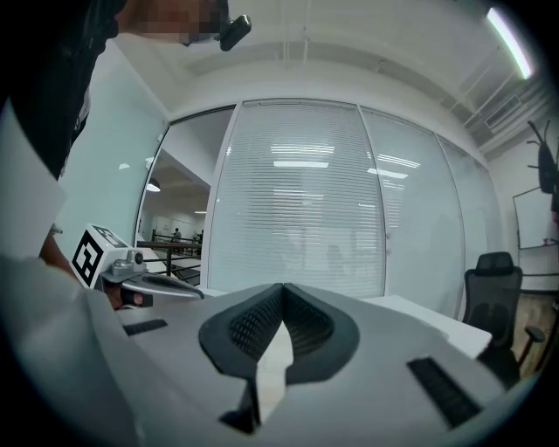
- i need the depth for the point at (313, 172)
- Around 78.9cm
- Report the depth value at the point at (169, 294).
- Around 11.5cm
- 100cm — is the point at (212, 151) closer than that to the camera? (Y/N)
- N
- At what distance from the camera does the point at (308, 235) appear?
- Around 72.3cm
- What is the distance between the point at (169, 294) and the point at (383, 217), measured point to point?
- Around 95.6cm
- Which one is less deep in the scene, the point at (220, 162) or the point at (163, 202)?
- The point at (220, 162)
